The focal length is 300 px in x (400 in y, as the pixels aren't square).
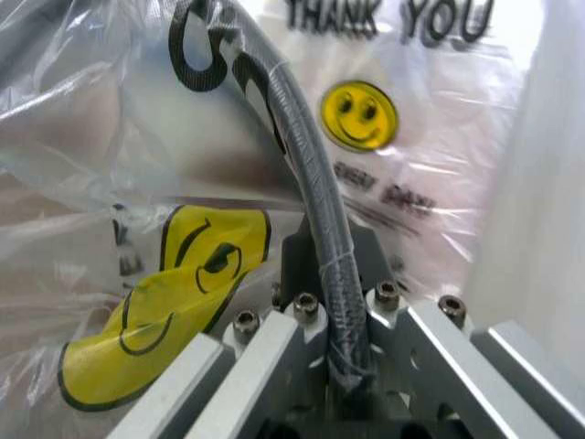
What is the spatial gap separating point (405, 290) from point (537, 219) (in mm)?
148

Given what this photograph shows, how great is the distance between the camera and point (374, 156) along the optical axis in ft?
1.175

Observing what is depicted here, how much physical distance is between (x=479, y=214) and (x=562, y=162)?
0.307 ft

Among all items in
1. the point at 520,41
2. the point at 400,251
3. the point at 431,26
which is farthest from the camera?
the point at 400,251

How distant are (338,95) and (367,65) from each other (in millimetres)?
48

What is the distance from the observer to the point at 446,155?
0.998 ft

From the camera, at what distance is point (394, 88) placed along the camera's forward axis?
33.0 cm

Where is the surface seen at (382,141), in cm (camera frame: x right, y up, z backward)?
(10.9, 7.2, -34.8)

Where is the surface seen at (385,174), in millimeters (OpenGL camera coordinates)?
(113, 43, -351)

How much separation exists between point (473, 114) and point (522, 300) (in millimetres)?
179

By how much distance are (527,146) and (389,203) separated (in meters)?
0.144

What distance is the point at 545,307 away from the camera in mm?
327

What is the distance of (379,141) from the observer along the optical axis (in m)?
0.351

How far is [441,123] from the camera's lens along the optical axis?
304 millimetres

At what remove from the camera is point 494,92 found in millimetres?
271

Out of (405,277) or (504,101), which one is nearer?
(504,101)

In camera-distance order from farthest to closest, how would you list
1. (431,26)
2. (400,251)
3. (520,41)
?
(400,251) > (431,26) > (520,41)

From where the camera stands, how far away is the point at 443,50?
0.293 metres

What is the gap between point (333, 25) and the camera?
371mm

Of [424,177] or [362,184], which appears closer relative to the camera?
[424,177]

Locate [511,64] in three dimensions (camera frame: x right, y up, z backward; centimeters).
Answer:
(19.7, 10.6, -26.1)

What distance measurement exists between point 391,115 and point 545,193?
0.168 metres

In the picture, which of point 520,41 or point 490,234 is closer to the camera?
point 520,41
